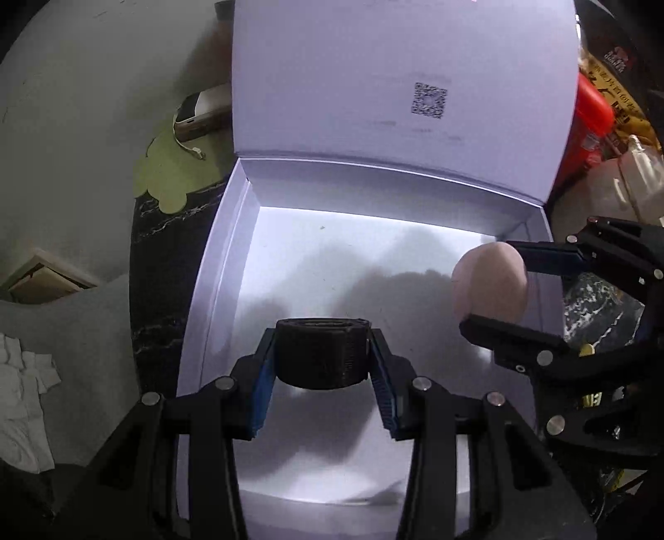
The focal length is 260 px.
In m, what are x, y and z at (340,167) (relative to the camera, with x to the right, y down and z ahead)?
(0.009, -0.057, 0.140)

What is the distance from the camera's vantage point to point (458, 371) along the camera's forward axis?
14.9cm

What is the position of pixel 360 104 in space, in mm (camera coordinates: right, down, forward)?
(19, -85, 114)

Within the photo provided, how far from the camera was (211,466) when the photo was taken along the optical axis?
0.135ft

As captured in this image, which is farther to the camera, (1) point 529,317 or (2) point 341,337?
(1) point 529,317

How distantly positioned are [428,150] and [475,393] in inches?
6.47

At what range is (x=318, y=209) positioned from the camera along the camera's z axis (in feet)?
0.603

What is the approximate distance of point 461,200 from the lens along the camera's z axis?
0.141 metres

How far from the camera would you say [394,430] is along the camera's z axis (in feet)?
0.208

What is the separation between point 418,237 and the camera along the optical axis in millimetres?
182

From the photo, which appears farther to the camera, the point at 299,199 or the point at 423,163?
the point at 299,199

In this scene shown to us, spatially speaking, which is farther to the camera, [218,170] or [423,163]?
[218,170]

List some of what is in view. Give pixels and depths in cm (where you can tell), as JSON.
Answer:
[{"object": "round pink pod", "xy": [490, 286], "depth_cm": 10.8}, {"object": "open white box", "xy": [224, 266], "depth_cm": 14.3}, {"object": "green cutout mat", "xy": [174, 175], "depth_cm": 21.1}, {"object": "black woven band roll", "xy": [321, 353]}, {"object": "red canister", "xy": [589, 124]}]

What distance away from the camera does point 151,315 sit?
167 millimetres

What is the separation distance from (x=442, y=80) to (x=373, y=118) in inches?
1.76

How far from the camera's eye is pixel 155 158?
0.725 feet

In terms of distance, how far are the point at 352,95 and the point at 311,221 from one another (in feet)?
0.319

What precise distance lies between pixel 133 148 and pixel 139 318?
0.868 feet
